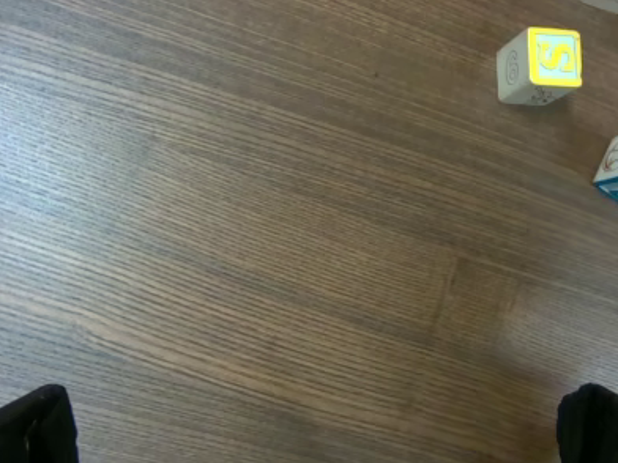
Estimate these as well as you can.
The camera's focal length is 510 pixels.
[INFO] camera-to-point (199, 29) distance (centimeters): 25.5
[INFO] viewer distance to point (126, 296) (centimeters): 24.0
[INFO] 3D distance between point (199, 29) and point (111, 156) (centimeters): 7.7
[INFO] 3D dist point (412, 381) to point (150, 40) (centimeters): 21.3
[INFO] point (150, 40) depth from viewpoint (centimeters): 25.1
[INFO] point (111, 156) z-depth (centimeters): 24.4
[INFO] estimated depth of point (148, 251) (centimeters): 24.3
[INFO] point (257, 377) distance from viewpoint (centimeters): 24.5
